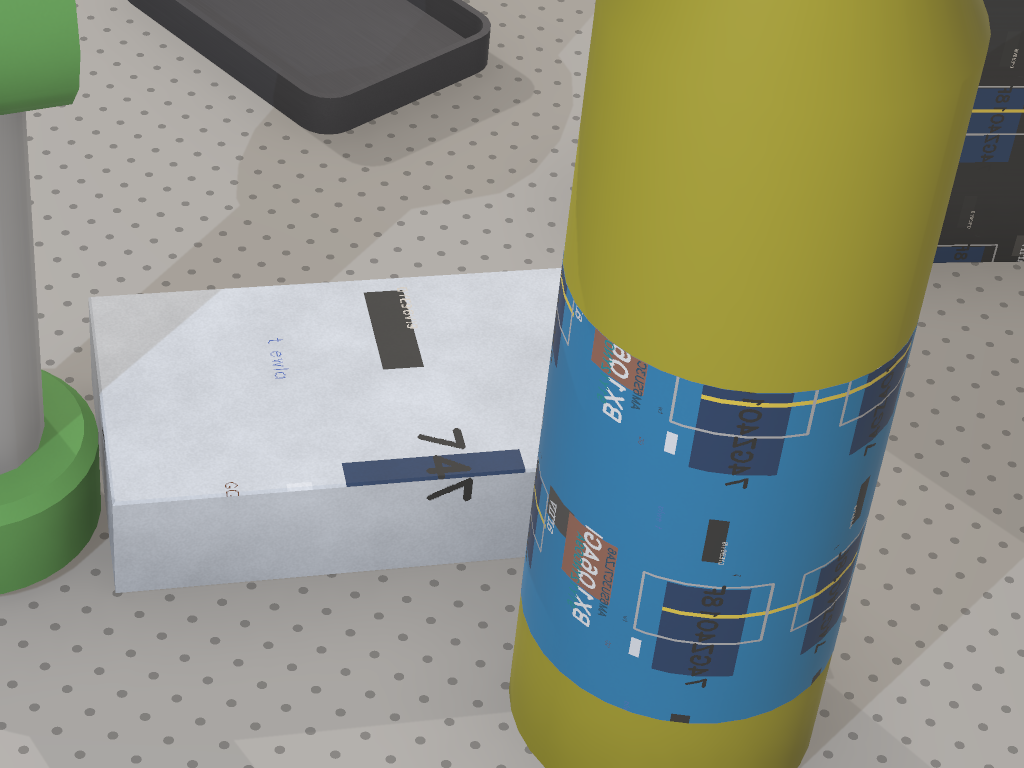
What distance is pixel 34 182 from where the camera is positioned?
2.728 ft

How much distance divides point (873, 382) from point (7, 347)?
241 mm

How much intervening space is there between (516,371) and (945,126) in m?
0.237

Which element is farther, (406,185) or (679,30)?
(406,185)

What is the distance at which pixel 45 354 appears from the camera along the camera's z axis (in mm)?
762

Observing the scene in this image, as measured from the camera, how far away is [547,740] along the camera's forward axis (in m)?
0.641

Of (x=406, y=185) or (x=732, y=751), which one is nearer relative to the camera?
(x=732, y=751)

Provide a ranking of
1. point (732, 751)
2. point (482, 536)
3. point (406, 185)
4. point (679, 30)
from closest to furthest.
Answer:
1. point (679, 30)
2. point (732, 751)
3. point (482, 536)
4. point (406, 185)

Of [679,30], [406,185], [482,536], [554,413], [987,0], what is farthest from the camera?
[406,185]

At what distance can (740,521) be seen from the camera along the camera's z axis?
56.4cm

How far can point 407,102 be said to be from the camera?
0.888 m

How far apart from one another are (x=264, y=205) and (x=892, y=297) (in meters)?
0.351

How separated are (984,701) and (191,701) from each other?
22.9 cm

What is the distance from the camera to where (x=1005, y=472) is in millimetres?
758

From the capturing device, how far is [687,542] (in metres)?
0.570

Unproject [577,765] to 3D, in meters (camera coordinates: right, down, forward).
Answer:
(0.018, 0.104, 0.636)

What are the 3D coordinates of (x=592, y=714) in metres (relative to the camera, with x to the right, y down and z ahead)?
(0.021, 0.088, 0.621)

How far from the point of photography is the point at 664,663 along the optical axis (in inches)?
23.55

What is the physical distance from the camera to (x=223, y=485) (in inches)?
26.33

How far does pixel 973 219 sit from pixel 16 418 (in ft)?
1.165

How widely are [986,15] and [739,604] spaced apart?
0.159m

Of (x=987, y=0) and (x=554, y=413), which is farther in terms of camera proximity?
(x=987, y=0)

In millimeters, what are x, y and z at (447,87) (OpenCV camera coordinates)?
(-25, -114, 900)
